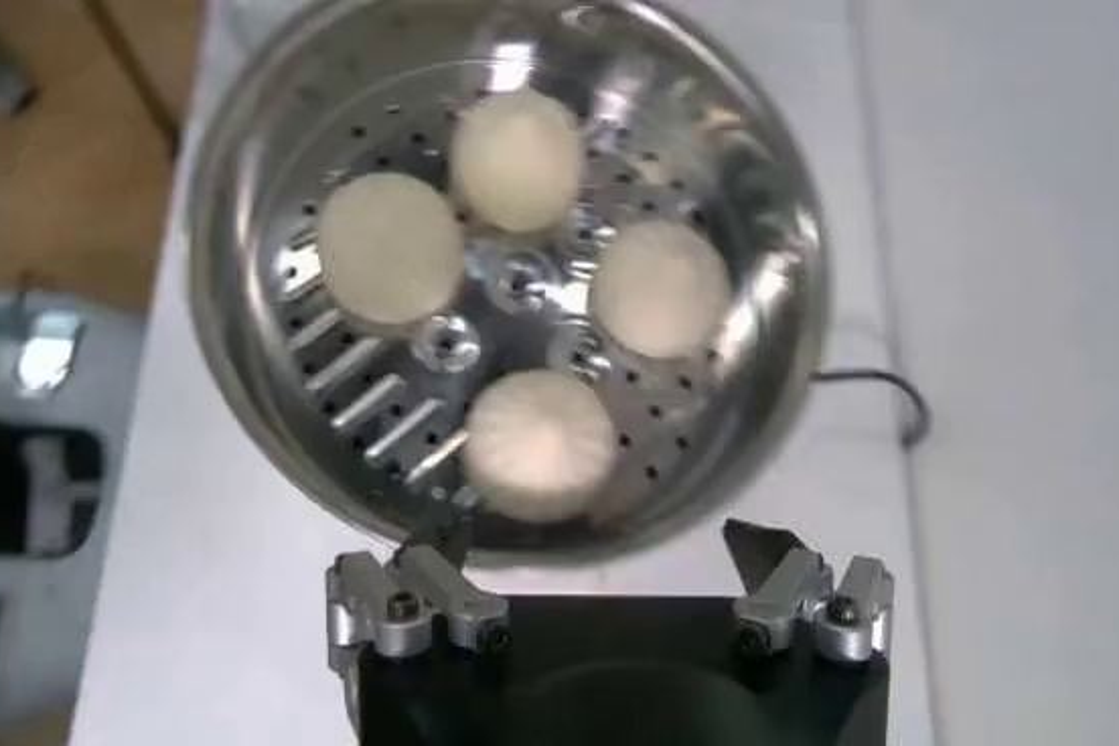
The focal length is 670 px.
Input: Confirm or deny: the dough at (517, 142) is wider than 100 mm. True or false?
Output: False.
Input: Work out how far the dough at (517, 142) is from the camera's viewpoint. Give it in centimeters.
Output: Roughly 34.3 cm.
